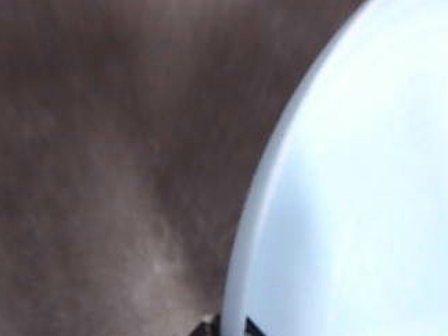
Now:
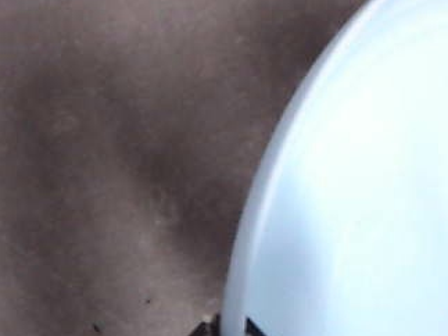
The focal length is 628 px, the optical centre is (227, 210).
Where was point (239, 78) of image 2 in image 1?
[274, 69]
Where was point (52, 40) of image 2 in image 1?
[23, 2]
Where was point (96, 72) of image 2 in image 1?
[83, 51]
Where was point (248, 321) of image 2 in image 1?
on the gripper
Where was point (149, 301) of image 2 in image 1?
out of view
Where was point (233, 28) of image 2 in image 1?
out of view
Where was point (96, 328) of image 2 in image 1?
out of view
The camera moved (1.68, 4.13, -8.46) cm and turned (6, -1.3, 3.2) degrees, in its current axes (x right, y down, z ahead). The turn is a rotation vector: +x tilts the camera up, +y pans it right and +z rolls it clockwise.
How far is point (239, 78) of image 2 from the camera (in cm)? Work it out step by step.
Match in image 1: (274, 69)
Lens distortion: small
Without the rotation = (274, 69) rotated by (-6, 1.3, -3.2) degrees = (281, 134)
Shift in y = 134 - 78 = 56 px
Pixels from centre = 134 - 210 = -76 px
Depth = (focal length * move down - pixels from centre * move ahead) / shift = (628 * 4.13 - (-76) * (-8.46)) / 56 = (2593.64 - 642.96) / 56 = 1950.68 / 56 = 34.8 cm
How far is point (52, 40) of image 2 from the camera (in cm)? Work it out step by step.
Match in image 1: (23, 2)
Lens distortion: small
Without the rotation = (23, 2) rotated by (-6, 1.3, -3.2) degrees = (35, 85)
Shift in y = 85 - 40 = 45 px
Pixels from centre = 85 - 210 = -125 px
Depth = (focal length * move down - pixels from centre * move ahead) / shift = (628 * 4.13 - (-125) * (-8.46)) / 45 = (2593.64 - 1057.5) / 45 = 1536.14 / 45 = 34.1 cm
